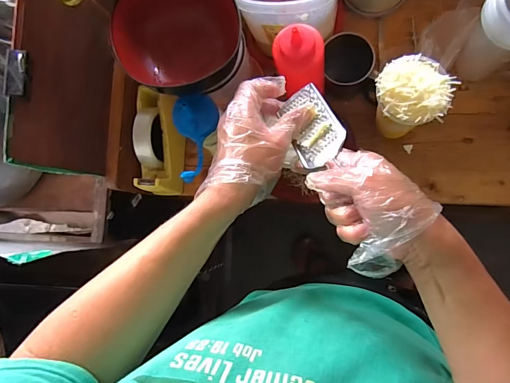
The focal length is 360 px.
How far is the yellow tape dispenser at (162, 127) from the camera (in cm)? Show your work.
Edge pixels: (160, 93), (155, 195)
True span: about 16.6 cm
Span in pixels = sqrt((160 - 155)^2 + (195 - 93)^2) = 102 px
Distance = focal length * true span / span in pixels = 360 * 16.6 / 102 = 58.6 cm
